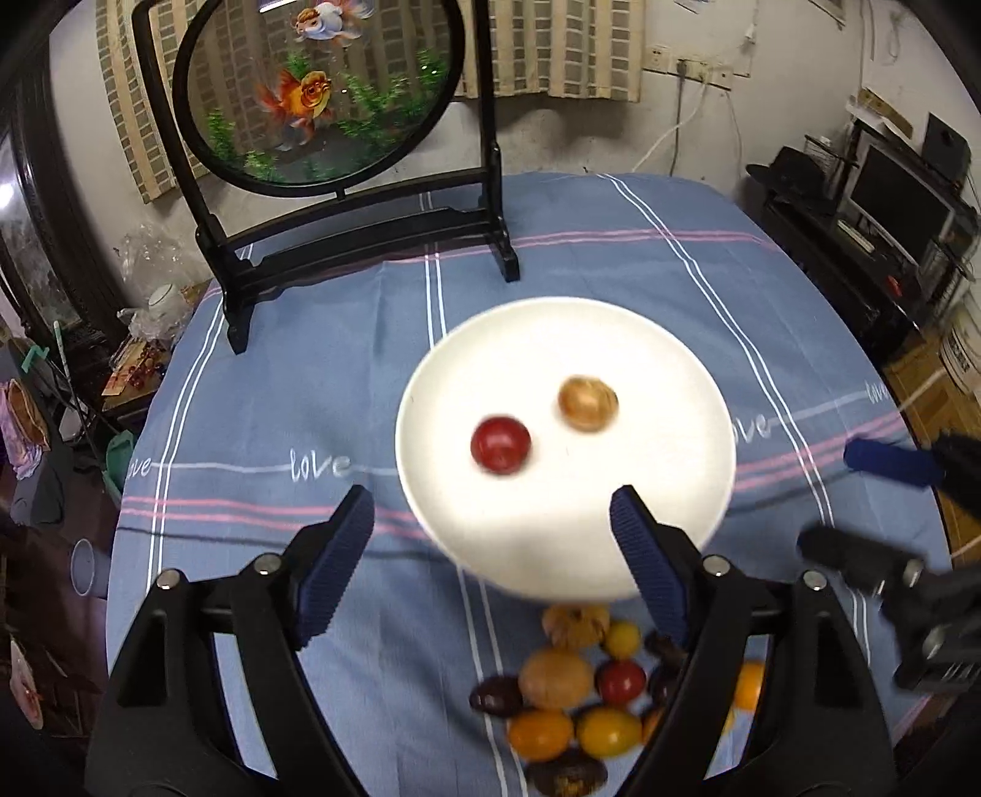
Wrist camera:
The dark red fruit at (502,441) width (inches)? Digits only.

1.5

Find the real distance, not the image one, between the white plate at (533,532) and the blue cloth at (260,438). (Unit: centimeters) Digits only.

25.3

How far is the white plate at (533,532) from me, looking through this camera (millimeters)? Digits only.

244

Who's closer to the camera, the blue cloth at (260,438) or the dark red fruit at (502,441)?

dark red fruit

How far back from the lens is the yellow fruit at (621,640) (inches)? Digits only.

7.2

